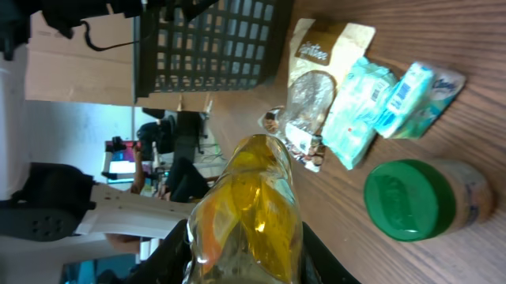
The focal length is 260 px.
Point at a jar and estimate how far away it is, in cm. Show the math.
Position in the image: (428, 196)
Opposite edges: (424, 160), (432, 237)
Apparent size = √((432 - 424)² + (237 - 160)²) = 77 px
Real size ≈ 5.9 cm
Distance from the camera = focal length × real size / apparent size = 260 × 5.9 / 77 = 19.9 cm
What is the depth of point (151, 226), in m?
0.414
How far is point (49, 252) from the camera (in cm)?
413.6
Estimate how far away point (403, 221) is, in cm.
20.4
